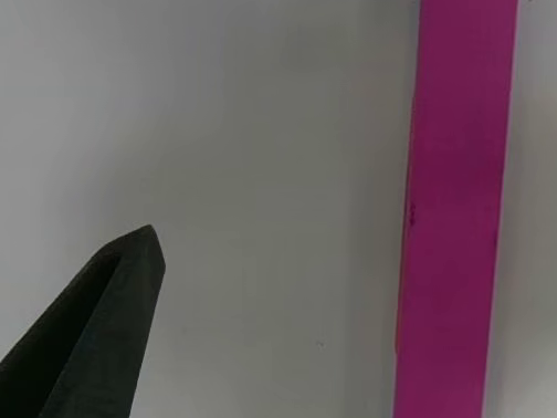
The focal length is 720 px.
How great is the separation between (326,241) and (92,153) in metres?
0.057

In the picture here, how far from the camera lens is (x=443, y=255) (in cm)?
15.0

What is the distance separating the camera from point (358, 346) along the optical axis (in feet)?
0.544

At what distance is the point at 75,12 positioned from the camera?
0.172 meters

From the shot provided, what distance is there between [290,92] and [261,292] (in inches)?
1.82

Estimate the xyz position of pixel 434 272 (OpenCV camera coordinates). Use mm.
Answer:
(34, 14, 151)

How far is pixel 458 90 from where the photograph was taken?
148mm

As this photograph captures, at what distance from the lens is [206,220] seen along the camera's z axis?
0.170m

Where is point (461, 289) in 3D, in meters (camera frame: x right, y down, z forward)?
(0.040, 0.017, 0.150)

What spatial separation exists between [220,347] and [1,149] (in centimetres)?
6.7

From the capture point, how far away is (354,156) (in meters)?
0.164

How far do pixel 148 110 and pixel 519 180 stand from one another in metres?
0.086

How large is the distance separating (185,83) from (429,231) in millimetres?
65

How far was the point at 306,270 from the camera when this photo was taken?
16.7 centimetres

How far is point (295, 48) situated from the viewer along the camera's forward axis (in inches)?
6.49

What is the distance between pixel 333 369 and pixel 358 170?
0.047 m

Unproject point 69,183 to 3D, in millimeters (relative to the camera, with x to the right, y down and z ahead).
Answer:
(-47, -5, 174)

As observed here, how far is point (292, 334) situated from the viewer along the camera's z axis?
16.8 centimetres
